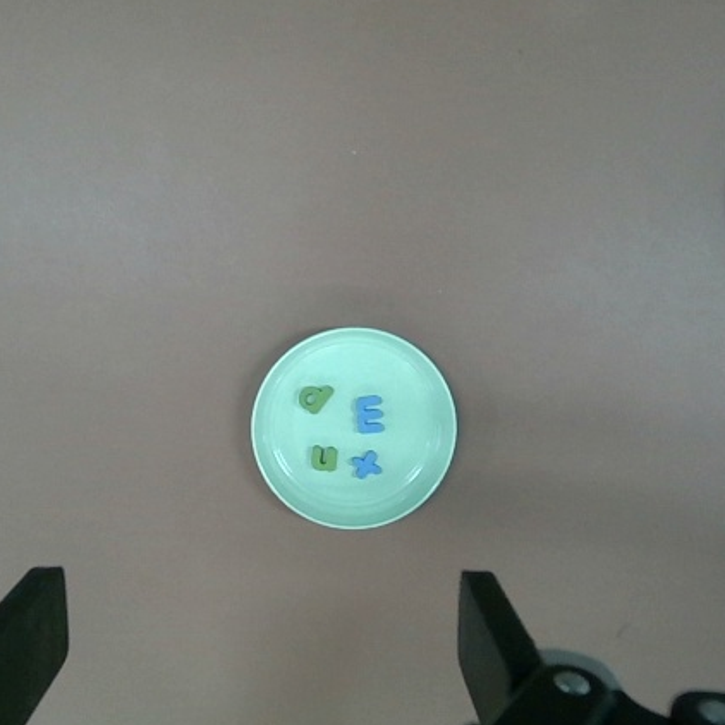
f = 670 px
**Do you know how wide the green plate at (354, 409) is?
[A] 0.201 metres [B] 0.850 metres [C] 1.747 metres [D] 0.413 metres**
A

